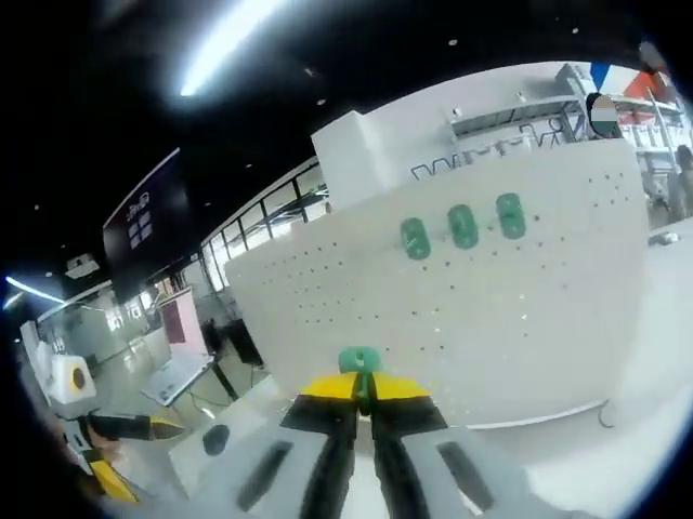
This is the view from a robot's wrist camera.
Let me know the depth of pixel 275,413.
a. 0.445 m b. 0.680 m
a

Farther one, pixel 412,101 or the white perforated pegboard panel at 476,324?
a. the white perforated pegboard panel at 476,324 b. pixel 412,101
b

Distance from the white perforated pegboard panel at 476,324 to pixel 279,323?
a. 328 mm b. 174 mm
a

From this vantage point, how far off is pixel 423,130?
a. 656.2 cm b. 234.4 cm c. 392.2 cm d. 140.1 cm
b

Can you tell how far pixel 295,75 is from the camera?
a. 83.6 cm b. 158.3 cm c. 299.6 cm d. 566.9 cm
b

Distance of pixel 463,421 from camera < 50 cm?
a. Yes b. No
a

